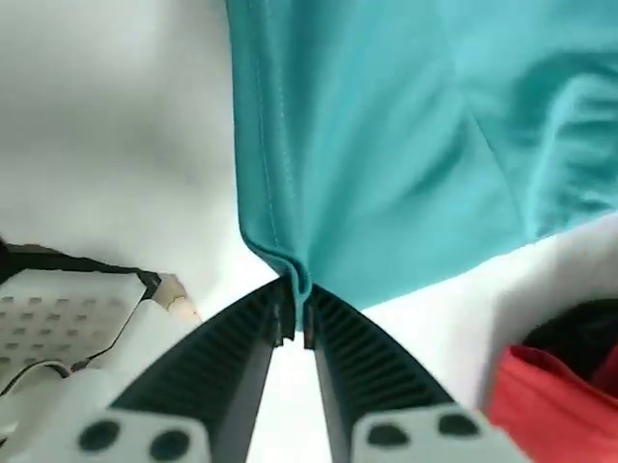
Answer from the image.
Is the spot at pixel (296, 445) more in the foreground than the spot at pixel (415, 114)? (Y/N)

N

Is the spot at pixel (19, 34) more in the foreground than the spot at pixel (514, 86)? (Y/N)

Y

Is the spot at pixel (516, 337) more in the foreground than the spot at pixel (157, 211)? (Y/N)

N

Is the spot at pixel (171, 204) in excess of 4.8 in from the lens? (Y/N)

Y

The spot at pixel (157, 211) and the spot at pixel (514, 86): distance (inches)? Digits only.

6.2

